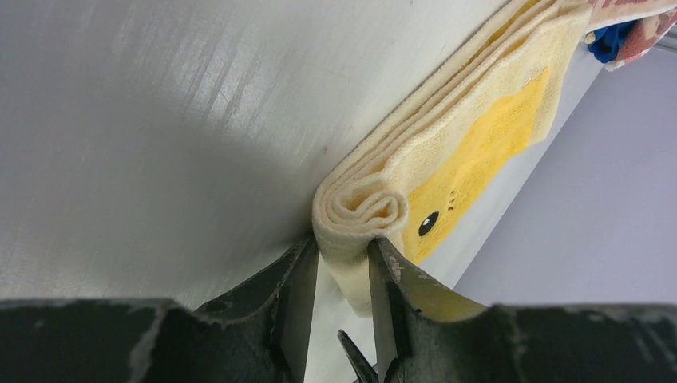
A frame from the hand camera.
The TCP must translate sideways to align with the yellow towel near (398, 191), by 2.7 cm right.
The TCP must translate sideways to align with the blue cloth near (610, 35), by 30.8 cm right.
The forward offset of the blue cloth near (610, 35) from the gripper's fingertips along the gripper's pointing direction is 30.4 cm.
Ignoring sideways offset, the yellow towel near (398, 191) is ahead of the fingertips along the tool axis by 1.9 cm.
